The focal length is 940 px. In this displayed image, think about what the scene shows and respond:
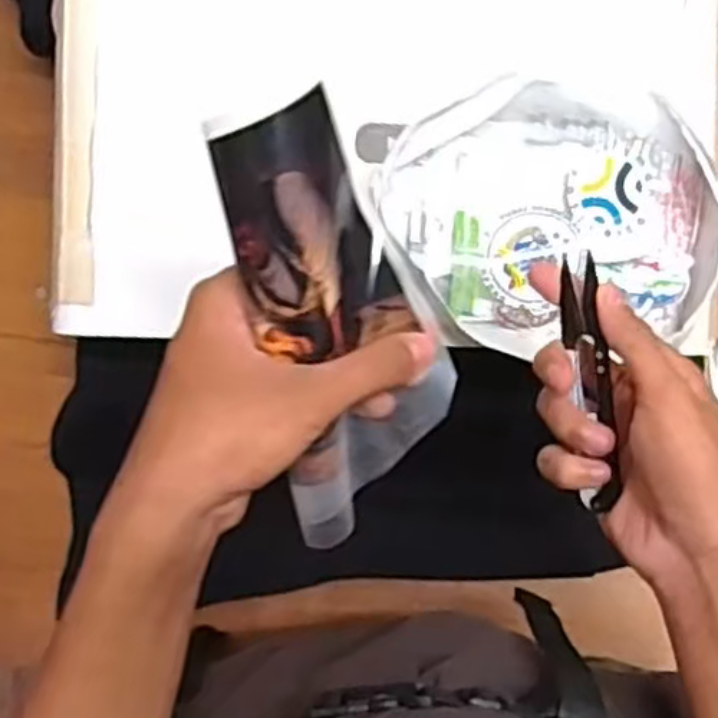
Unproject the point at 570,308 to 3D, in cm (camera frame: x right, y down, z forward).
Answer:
(10.2, -2.4, 43.9)

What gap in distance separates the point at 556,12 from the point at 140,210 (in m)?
0.284

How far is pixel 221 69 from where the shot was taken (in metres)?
0.608

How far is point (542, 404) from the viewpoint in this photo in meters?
0.446

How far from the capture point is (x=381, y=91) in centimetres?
60.7

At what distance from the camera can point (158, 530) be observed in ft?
1.183

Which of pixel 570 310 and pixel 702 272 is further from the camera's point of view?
pixel 702 272

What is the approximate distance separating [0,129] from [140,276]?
241 millimetres

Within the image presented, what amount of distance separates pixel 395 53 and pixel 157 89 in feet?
0.477

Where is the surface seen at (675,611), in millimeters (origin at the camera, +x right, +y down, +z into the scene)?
(143, 114, 398)

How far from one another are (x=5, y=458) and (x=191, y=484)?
443 mm

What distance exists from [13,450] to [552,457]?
0.474 meters

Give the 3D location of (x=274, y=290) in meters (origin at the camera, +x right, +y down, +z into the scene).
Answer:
(-0.031, -0.026, 0.382)

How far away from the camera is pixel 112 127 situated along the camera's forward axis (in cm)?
60.1

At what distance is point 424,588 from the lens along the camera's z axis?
720 millimetres

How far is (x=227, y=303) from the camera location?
0.401 metres

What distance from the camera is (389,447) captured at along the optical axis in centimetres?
42.6

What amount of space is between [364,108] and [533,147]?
0.375 ft

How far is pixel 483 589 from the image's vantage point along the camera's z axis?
2.335 ft
